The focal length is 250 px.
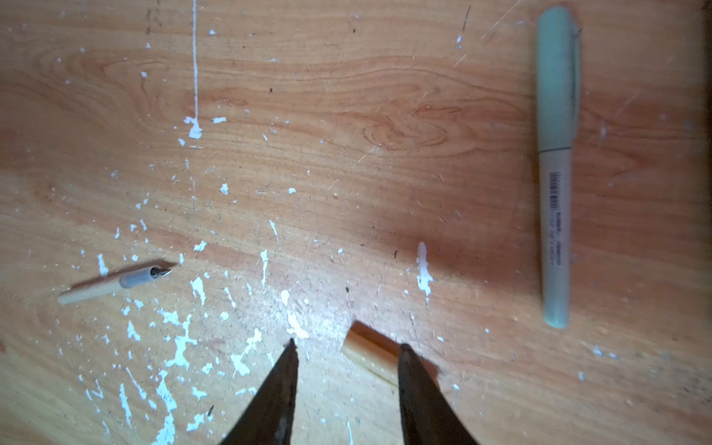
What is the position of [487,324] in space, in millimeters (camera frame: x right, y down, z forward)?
(77, 56, 137)

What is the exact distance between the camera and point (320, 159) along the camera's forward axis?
0.502 ft

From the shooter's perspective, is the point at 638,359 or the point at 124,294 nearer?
the point at 638,359

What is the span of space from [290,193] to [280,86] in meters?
0.062

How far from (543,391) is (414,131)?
0.147 m

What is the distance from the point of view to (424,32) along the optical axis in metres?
0.133

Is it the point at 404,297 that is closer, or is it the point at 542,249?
the point at 542,249

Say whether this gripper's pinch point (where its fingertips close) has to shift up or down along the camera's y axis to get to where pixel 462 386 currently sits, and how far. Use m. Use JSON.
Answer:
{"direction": "down", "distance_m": 0.041}

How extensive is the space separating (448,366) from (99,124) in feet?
0.977

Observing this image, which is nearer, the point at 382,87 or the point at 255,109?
the point at 382,87

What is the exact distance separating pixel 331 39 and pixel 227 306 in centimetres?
17.8

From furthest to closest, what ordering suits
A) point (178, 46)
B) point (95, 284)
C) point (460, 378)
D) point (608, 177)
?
point (95, 284)
point (178, 46)
point (460, 378)
point (608, 177)

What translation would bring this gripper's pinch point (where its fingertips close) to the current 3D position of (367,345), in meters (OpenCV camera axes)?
(0.013, 0.024, 0.058)

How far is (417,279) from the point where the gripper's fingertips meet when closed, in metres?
0.066

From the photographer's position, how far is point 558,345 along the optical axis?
0.129 m

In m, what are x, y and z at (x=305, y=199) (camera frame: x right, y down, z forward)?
(-0.027, -0.010, 0.157)

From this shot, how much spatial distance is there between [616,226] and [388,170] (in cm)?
11.2

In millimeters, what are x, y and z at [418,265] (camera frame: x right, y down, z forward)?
(41, 27, 143)

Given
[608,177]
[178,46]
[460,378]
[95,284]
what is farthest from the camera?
[95,284]

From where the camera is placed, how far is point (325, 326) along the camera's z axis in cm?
16.1

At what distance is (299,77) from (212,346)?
0.187 metres

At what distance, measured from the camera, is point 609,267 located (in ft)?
0.397

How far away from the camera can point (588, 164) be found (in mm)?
120

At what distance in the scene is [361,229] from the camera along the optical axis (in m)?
0.150

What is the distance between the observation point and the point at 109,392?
0.218m

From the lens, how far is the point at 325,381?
16.4cm

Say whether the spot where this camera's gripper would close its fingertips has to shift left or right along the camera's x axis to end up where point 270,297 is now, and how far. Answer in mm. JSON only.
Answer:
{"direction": "left", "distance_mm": 51}
